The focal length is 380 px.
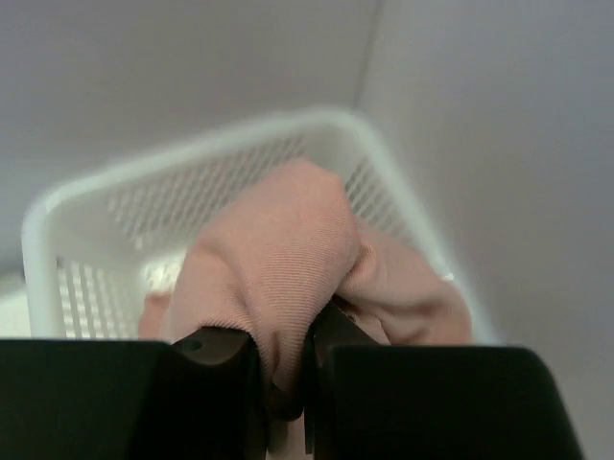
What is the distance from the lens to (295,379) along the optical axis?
88 mm

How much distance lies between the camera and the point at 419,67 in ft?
0.779

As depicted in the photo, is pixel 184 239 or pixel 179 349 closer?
pixel 179 349

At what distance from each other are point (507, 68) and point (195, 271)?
0.169m

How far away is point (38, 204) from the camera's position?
25.0 centimetres

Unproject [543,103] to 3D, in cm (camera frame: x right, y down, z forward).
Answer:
(10.4, -5.8, 16.3)

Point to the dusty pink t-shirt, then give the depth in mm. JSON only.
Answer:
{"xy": [273, 259], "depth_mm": 96}

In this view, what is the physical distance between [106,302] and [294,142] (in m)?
0.189

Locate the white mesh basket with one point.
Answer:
[38, 249]

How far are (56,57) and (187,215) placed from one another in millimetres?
149

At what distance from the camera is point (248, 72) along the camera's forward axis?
0.251 meters

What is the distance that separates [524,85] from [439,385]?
183 millimetres

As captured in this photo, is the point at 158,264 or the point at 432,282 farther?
the point at 158,264

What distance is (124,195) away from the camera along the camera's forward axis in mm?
271

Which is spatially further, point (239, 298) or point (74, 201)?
point (74, 201)

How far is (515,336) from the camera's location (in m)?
0.238

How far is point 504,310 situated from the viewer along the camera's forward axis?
238 mm

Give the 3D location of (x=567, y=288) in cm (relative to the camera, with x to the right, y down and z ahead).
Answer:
(13.0, 2.7, 18.6)

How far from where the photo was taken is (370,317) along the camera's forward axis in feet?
0.430
